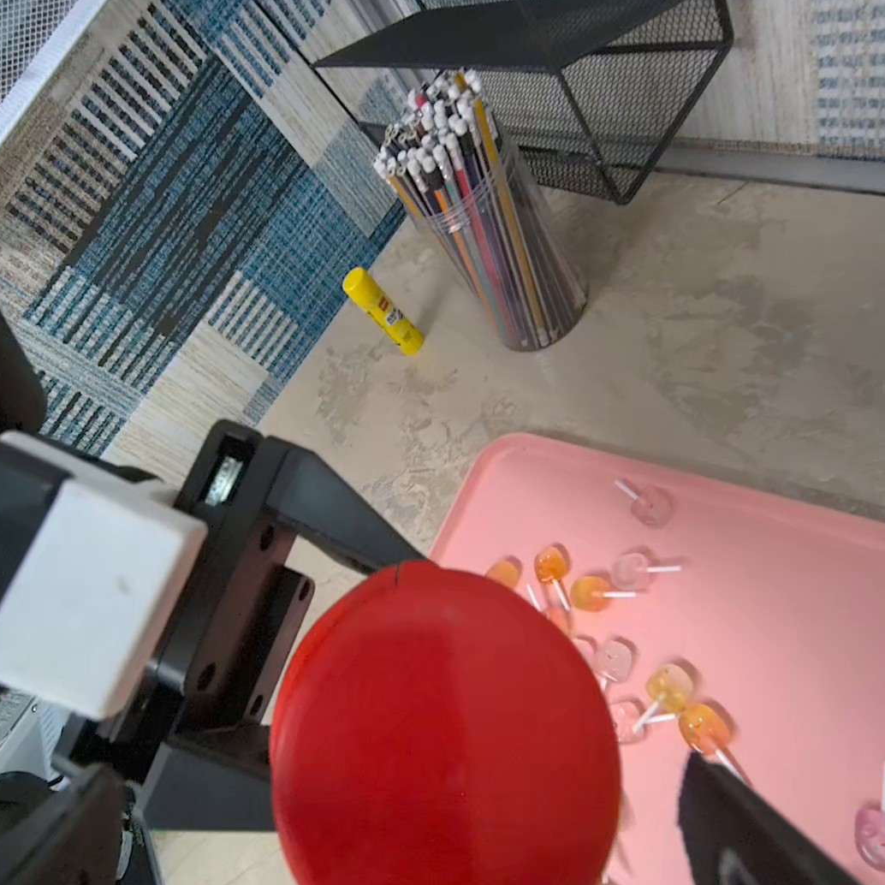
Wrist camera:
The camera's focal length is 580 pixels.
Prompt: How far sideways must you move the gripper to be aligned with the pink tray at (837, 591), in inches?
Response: Something like 8.7 inches to the right.

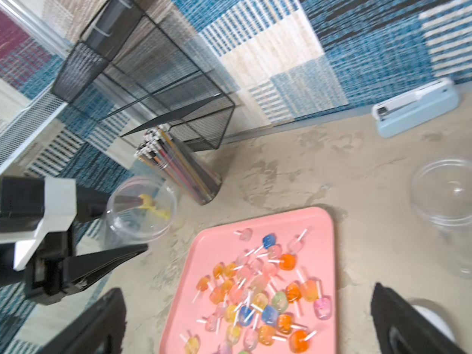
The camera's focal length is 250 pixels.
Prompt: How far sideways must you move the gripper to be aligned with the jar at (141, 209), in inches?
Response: Something like 4.4 inches to the left.

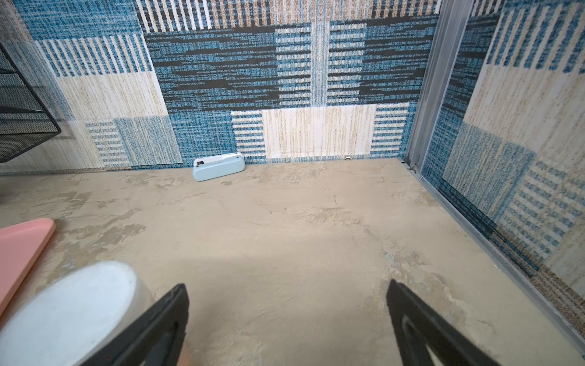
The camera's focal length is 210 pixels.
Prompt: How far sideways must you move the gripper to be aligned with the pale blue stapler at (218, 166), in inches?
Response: Something like 5.9 inches to the left.

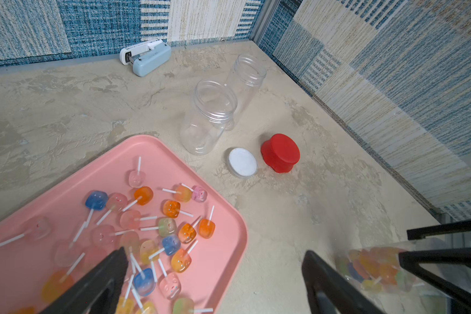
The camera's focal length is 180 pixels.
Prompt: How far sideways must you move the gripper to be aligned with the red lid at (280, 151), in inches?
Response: Something like 4.8 inches to the right.

